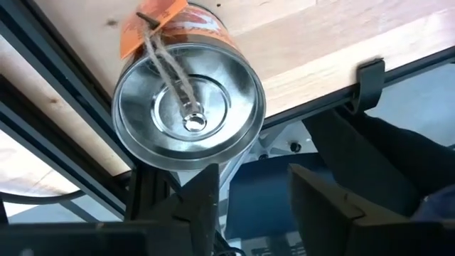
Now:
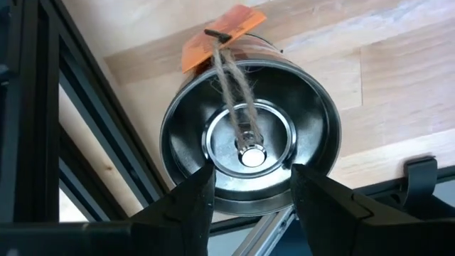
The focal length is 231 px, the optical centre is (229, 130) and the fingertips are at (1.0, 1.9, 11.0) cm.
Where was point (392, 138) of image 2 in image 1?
[347, 41]
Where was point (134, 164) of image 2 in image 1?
[81, 90]
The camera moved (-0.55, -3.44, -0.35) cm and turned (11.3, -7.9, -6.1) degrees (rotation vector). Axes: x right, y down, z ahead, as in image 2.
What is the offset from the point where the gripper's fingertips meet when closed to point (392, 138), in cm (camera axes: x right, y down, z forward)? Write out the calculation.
In image 1: (347, 41)
Lens distortion: small
Without the rotation = (347, 41) rotated by (-11.3, 7.9, 6.1) degrees = (390, 100)
Disparity in y = 100 − 138 = -38 px
Pixels from centre = 100 − 130 = -30 px
Depth = (focal length × move down − pixels from centre × move ahead) ÷ disparity = (231 × (-3.44) − (-30) × (-0.35)) ÷ (-38) = (-794.64 − 10.5) ÷ (-38) = -805.14 ÷ (-38) = 21.2 cm
Right of the camera ≈ 15.2 cm
Down from the camera ≈ 0.7 cm
From the fingertips = (right, down, depth) − fingertips = (15.2, 0.7, 21.2) − (1.0, 1.9, 11.0) = (14.2, -1.2, 10.2) cm
If I closed now, would that point be between the fingertips? no
